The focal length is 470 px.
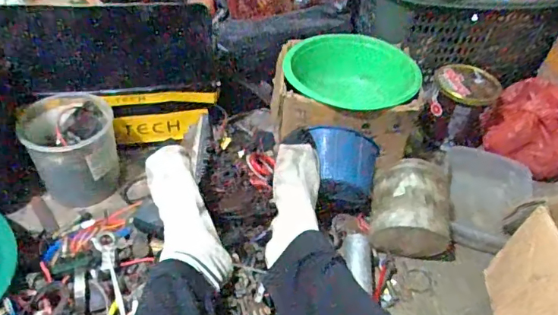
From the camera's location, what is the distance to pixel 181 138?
1.057 m

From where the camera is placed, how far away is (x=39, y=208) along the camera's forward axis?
925 mm

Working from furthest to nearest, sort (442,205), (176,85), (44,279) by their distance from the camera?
(176,85) → (442,205) → (44,279)

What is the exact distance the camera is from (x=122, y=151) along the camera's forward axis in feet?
3.384

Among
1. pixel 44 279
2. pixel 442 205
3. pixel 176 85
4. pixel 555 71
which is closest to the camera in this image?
pixel 44 279

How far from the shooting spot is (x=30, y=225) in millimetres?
883

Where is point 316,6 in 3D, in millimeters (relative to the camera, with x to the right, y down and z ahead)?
(89, -353, 1109)

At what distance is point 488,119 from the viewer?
1.071m

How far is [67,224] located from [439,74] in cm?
84.8

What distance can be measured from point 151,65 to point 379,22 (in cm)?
52.6

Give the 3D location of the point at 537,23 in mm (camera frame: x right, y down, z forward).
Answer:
(598, -308, 1099)

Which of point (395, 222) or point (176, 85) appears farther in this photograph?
point (176, 85)

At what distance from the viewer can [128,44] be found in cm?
96.7

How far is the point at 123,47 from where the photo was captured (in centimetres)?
96.7

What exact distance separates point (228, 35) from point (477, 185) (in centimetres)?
64.1

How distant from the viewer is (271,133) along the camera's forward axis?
3.607 ft

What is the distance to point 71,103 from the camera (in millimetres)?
937

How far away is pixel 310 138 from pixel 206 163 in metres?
0.252

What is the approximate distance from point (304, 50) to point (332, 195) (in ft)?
1.072

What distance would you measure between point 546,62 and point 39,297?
1167mm

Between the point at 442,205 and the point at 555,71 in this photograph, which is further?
the point at 555,71

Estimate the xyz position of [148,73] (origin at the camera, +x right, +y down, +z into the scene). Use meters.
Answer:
(-0.273, -0.175, 0.988)

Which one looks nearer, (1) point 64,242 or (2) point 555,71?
(1) point 64,242
